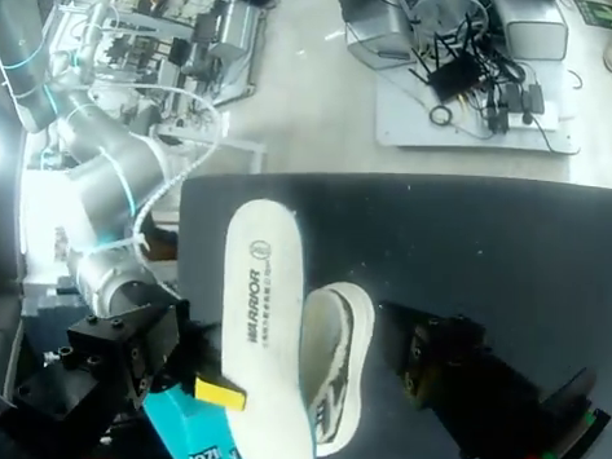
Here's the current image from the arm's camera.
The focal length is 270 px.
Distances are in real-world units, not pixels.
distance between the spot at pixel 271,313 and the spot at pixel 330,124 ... 4.0 feet
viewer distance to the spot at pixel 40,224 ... 10.9 feet
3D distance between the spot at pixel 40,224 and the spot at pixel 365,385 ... 19.1 feet
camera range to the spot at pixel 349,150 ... 3.8 feet
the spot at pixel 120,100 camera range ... 10.8 feet
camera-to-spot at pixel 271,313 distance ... 0.5 feet
